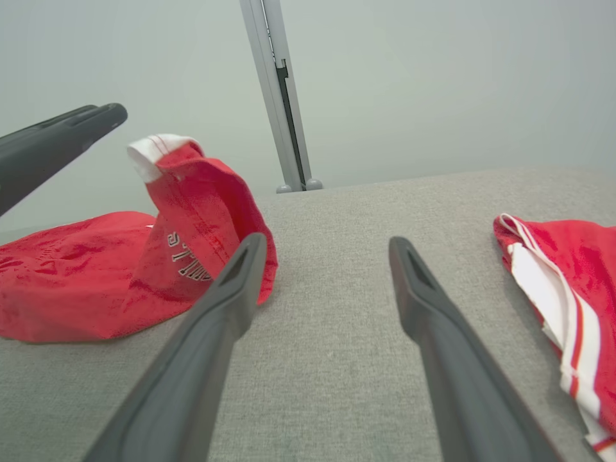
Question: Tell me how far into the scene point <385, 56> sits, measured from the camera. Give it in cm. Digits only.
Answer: 57.5

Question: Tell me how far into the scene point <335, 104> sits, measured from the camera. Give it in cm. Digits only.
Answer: 63.4

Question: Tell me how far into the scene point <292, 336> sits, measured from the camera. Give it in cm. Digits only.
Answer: 21.9

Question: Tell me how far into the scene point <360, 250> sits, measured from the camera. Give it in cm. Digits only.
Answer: 28.5

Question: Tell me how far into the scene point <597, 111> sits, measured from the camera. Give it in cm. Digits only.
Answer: 56.9

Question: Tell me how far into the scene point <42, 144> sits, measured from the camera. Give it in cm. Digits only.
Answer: 13.6

